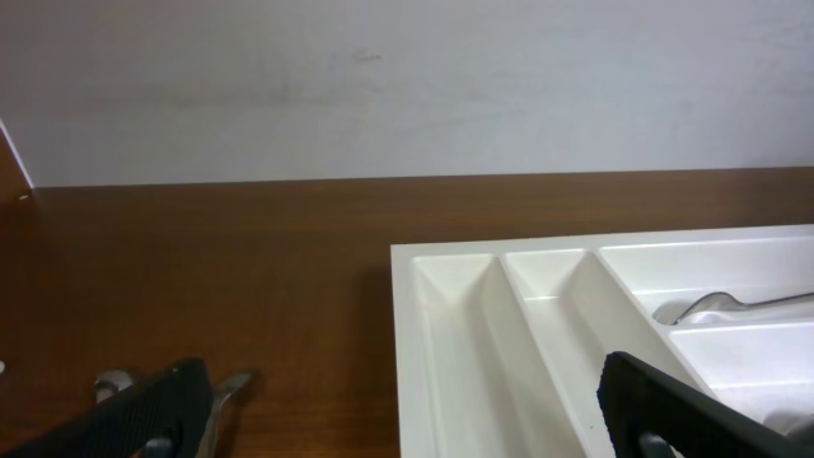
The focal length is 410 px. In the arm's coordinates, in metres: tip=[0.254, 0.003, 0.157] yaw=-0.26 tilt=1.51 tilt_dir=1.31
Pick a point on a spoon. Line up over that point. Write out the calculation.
Spoon: at (719, 300)
Where the gripper would land: below the picture
Gap right in the picture ≈ 0.269 m
Gap up in the picture ≈ 0.217 m
Picture right, in the arm's axes = (cos(yaw), sin(yaw)) = (cos(-0.26), sin(-0.26)) = (0.966, -0.257)
Picture up, in the arm's axes = (-sin(yaw), cos(yaw)) = (0.257, 0.966)
Move = gap right · picture right + gap up · picture up = 0.269 · (0.966, -0.257) + 0.217 · (0.257, 0.966) = (0.316, 0.140) m
New position = tip + move = (0.254, 0.003) + (0.316, 0.140) = (0.570, 0.143) m
Length of the move = √(0.316² + 0.140²) = 0.346 m
Lined up already (within 0.02 m)? 0.346 ≥ 0.02, so no
